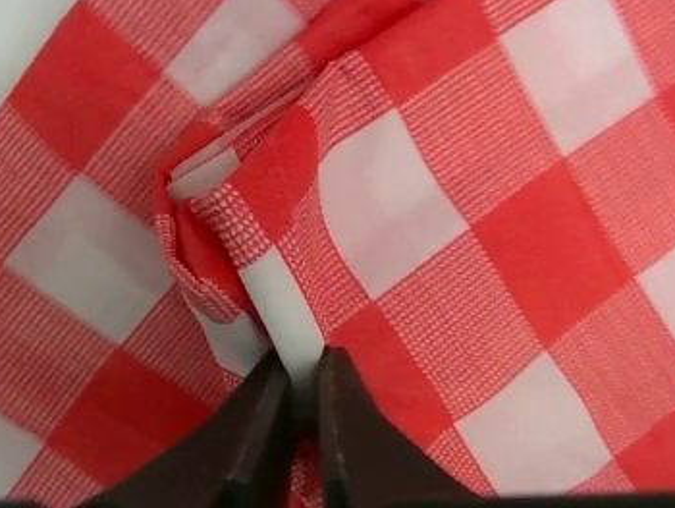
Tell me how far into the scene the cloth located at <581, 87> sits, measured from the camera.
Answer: Roughly 7.0 inches.
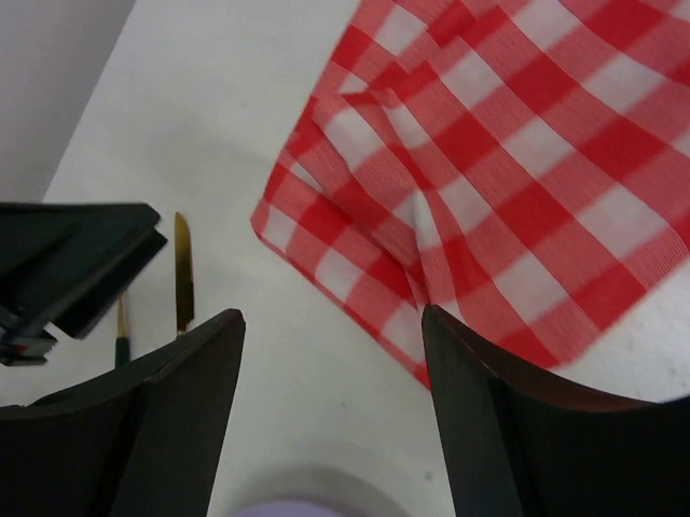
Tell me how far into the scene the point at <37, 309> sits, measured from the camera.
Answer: Roughly 7.3 inches.
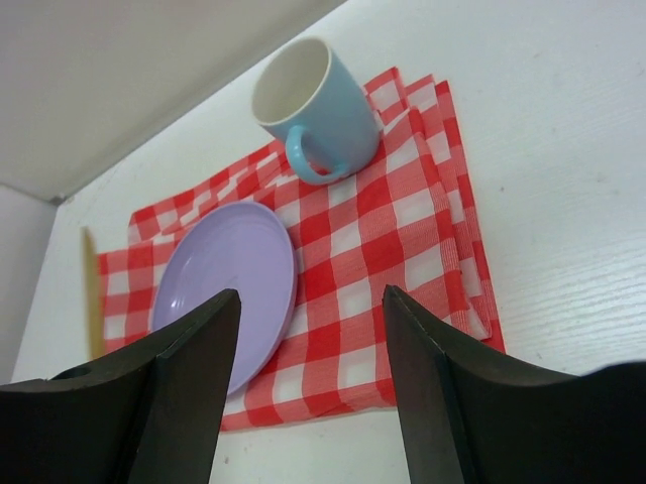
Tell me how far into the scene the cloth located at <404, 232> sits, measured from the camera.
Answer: Roughly 12.0 inches.
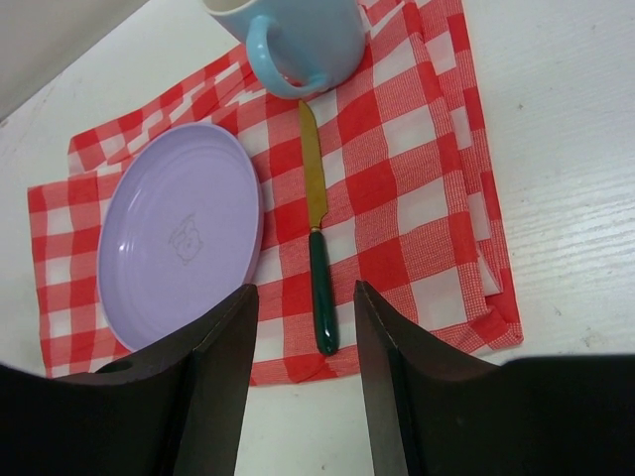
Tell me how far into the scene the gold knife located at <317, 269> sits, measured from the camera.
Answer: Roughly 10.1 inches.
